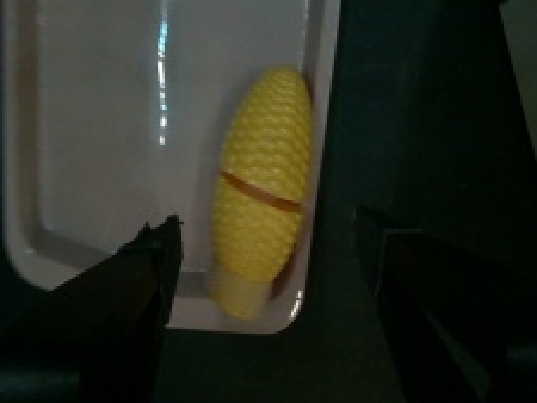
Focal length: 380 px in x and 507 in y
Determine whether the corn is wider than 0.06 m.
[A] No
[B] Yes
[A] No
Depth reading at the corn?
[A] 0.142 m
[B] 0.073 m
[A] 0.142 m
